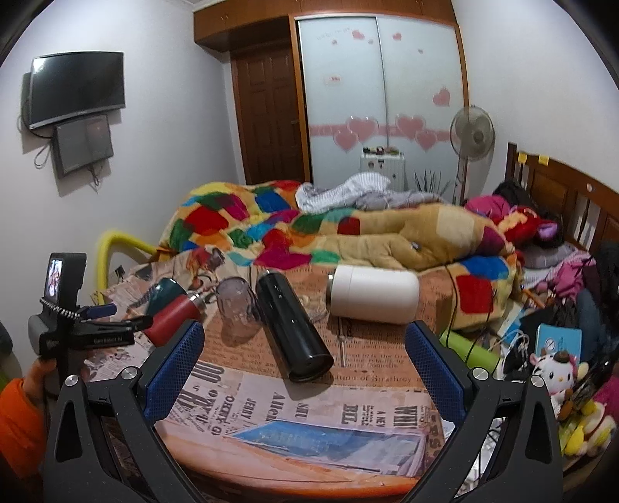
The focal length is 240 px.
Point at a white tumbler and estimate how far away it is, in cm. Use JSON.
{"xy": [370, 294], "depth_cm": 33.2}
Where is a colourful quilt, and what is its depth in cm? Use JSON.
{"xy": [256, 224], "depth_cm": 97.2}
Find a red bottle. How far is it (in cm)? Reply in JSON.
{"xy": [190, 306], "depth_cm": 38.5}
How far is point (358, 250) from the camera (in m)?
0.70
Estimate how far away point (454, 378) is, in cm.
6.7
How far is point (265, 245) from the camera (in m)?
0.83
